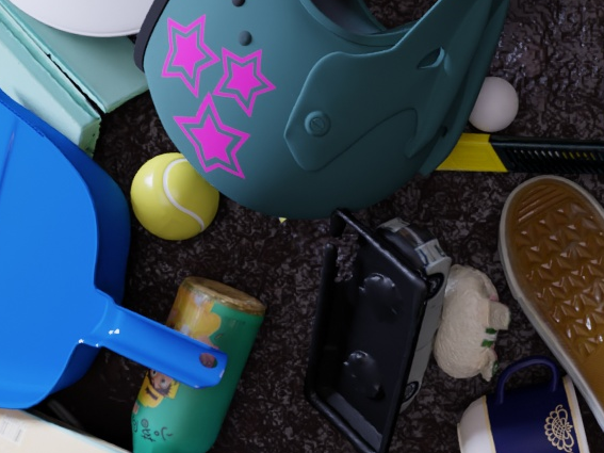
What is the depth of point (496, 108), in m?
0.70
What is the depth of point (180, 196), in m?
0.71
